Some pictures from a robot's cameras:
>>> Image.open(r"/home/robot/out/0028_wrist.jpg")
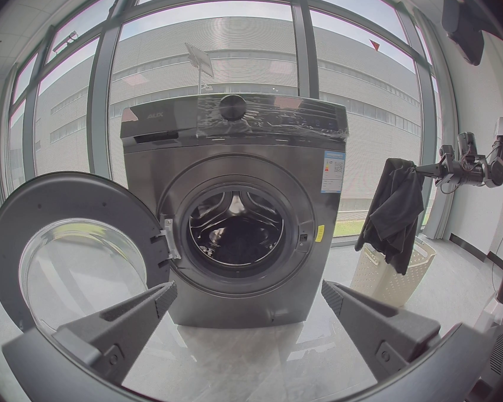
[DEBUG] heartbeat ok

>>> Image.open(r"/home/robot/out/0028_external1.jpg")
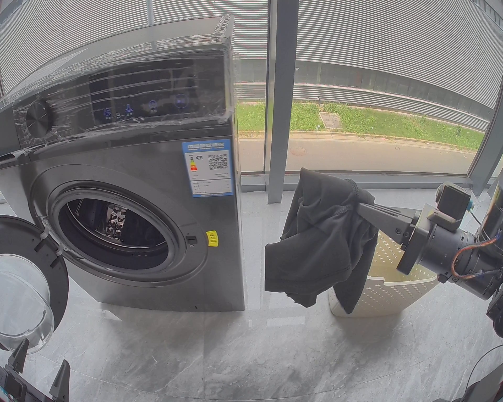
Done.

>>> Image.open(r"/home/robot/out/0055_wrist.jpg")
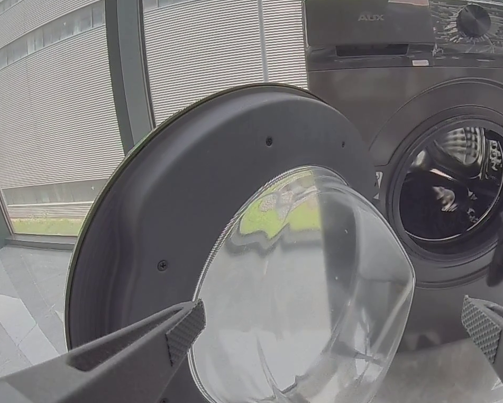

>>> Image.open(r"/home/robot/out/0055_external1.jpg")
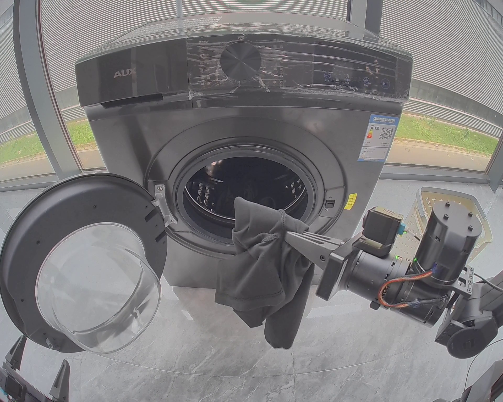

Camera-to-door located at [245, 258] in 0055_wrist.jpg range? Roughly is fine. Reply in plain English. In camera coordinates, the door located at [245, 258] in 0055_wrist.jpg has a depth of 9 inches.
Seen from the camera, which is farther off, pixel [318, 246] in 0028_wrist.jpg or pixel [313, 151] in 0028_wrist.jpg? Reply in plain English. Between pixel [318, 246] in 0028_wrist.jpg and pixel [313, 151] in 0028_wrist.jpg, the one lying at greater depth is pixel [318, 246] in 0028_wrist.jpg.
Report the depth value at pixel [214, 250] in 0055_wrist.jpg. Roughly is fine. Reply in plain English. In camera coordinates, pixel [214, 250] in 0055_wrist.jpg has a depth of 9 inches.
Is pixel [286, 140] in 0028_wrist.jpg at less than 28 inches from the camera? yes
